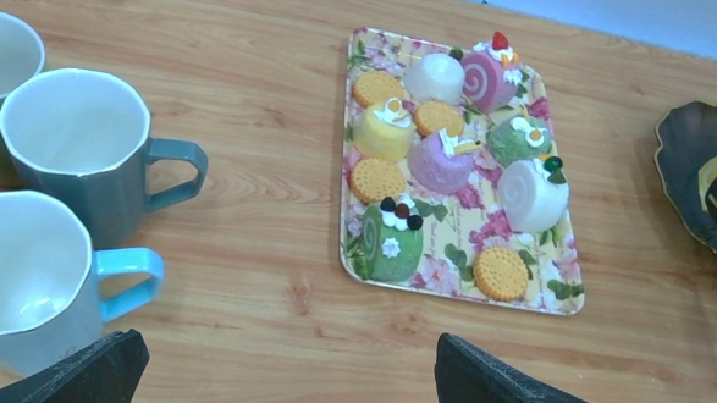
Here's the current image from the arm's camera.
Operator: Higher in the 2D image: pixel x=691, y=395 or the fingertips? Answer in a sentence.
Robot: The fingertips are higher in the 2D image.
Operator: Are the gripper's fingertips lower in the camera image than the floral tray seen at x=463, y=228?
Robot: Yes.
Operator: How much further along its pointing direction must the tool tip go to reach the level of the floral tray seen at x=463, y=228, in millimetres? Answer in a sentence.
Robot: The gripper's remaining advance to be level with the floral tray seen at x=463, y=228 is 248mm.
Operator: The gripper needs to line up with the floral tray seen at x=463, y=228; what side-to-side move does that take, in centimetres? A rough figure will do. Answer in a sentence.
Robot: The left/right displacement of the floral tray seen at x=463, y=228 relative to the tool tip is 15cm right.
